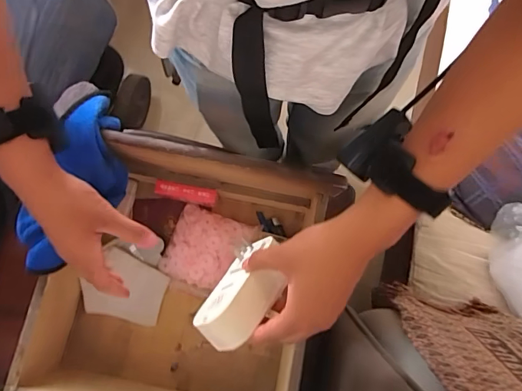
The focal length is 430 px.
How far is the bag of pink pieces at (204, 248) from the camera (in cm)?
64.3
